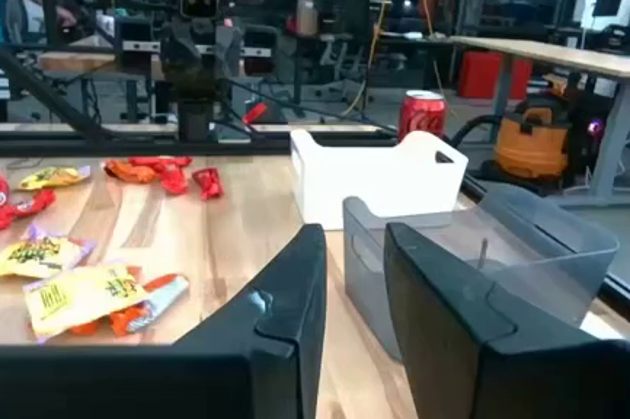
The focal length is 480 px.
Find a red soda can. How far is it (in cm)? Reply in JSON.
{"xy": [425, 104], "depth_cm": 66.5}
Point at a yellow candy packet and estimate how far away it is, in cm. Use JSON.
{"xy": [56, 176], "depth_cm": 58.9}
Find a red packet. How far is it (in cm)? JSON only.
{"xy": [208, 176], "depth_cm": 61.3}
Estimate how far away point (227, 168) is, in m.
0.700
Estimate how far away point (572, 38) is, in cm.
429.9
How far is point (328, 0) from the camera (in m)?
3.867
